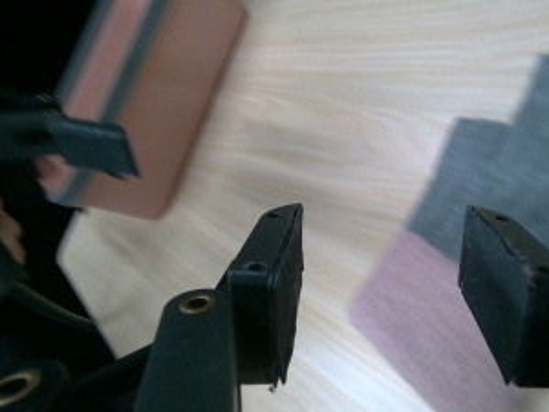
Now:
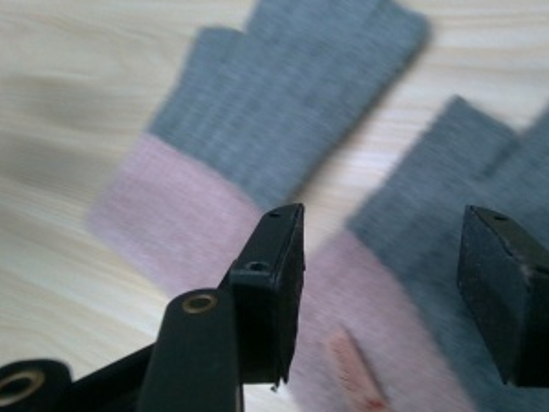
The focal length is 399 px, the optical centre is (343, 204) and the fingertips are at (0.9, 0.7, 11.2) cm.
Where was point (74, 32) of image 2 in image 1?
[320, 111]
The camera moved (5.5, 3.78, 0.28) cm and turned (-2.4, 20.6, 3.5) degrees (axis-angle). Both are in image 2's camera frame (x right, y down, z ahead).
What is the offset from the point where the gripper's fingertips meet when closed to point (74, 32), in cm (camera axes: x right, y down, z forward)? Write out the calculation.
In image 1: (320, 111)
Lens distortion: small
Without the rotation = (320, 111) rotated by (2.4, -20.6, -3.5) degrees = (158, 90)
Disparity in x = 158 - 74 = 84 px
Pixels from centre = 158 - 343 = -185 px
Depth = (focal length * move right - pixels from centre * move ahead) / disparity = (399 * 5.5 - (-185) * 0.28) / 84 = (2194.5 - (-51.8)) / 84 = 2246.3 / 84 = 26.7 cm
Right of the camera: about -18.2 cm
Down from the camera: about -11.7 cm
From the fingertips = (right, down, depth) - fingertips = (-18.2, -11.7, 26.7) - (0.9, 0.7, 11.2) = (-19.1, -12.4, 15.5) cm
Would closing now pinch that exact spot? no
